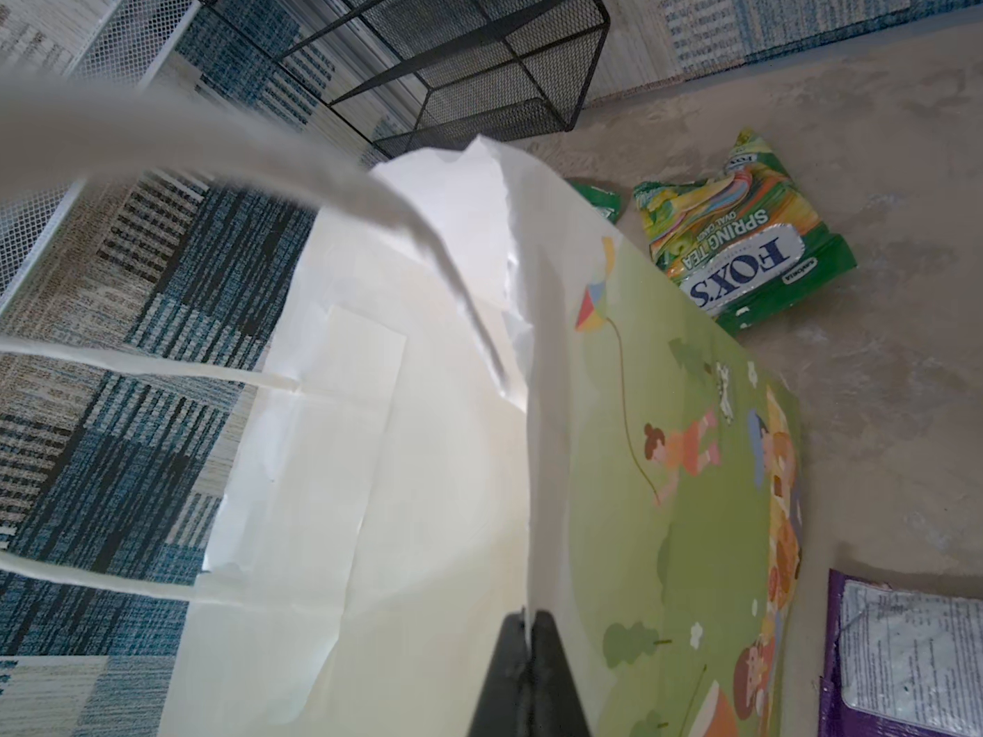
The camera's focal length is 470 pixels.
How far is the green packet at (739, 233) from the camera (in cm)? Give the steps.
True span ≈ 11.2 cm
Edge pixels: (707, 180), (784, 308)
Span in the image = √((784 - 707)² + (308 - 180)²) = 149 px
Distance = focal length · true span / span in the image = 470 · 11.2 / 149 = 35.3 cm
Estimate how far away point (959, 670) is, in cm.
21.1
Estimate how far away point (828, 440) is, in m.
0.30
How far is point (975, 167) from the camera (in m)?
0.31
